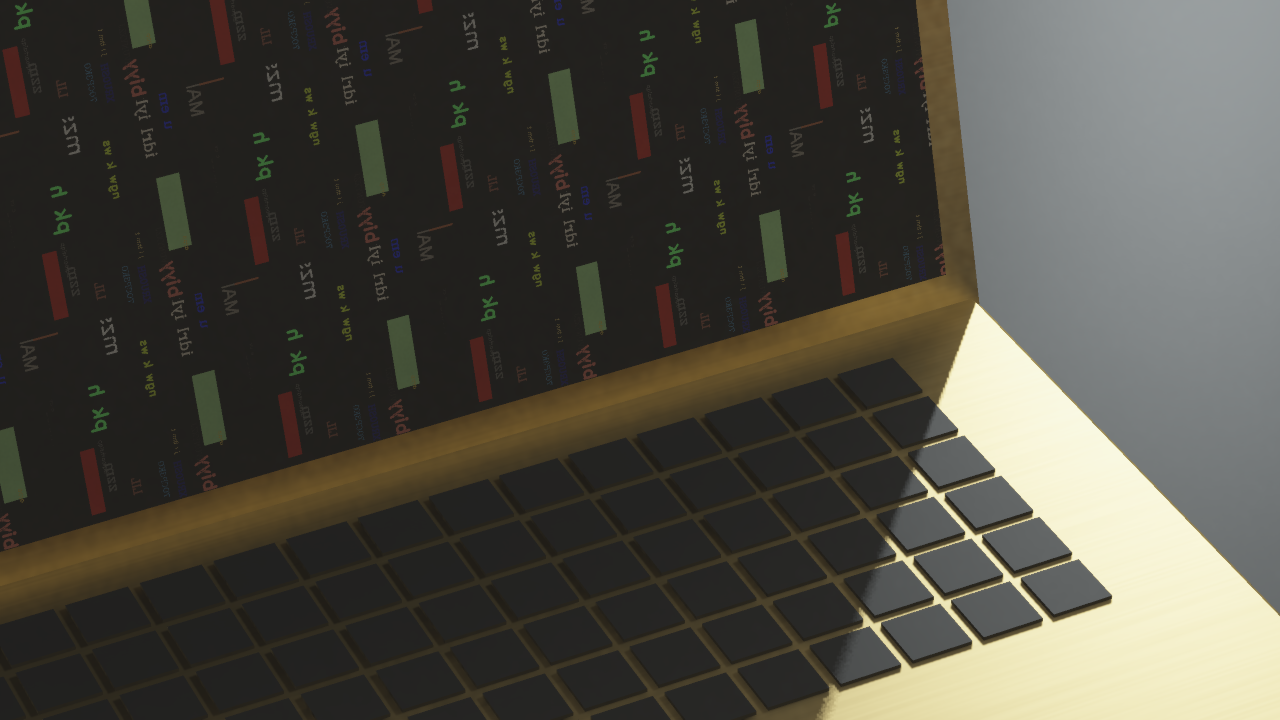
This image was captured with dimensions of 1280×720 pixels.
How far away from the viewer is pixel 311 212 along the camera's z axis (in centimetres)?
107.6

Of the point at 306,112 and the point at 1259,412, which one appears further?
the point at 1259,412

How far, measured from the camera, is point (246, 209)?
42.06 inches

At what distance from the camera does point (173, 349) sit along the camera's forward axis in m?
1.07

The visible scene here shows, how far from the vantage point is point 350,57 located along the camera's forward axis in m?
1.07

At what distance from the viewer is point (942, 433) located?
1112mm

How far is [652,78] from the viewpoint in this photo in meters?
1.10

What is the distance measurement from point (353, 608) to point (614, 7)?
0.534 ft

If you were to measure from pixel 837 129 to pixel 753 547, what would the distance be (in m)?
0.12

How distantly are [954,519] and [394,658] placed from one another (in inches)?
5.65

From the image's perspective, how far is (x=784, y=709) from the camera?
1027 millimetres

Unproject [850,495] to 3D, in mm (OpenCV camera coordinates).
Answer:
(52, 33, 1093)

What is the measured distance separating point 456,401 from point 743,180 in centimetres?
9.3

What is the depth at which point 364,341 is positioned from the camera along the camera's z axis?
109.2cm

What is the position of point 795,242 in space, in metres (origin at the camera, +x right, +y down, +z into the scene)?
(0.040, -0.030, 1.135)

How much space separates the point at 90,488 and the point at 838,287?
204 mm

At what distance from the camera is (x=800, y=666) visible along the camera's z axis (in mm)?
1038

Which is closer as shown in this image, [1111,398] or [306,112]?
[306,112]

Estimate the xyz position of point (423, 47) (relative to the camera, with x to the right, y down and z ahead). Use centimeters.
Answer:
(-5.3, -7.6, 107.5)

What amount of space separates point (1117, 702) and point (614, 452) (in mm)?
154
